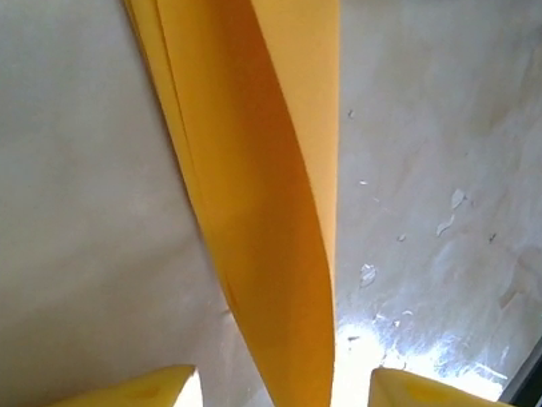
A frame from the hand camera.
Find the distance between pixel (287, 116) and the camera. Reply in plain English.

The camera is separated from pixel (287, 116) by 86 millimetres.

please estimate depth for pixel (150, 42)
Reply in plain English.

Pixel (150, 42) sits 73 millimetres from the camera.

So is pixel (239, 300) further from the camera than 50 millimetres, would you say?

Yes.

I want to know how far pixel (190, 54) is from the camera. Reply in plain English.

The distance from the camera to pixel (190, 54) is 77 millimetres.

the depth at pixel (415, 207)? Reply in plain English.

Pixel (415, 207) lies at roughly 146 millimetres from the camera.

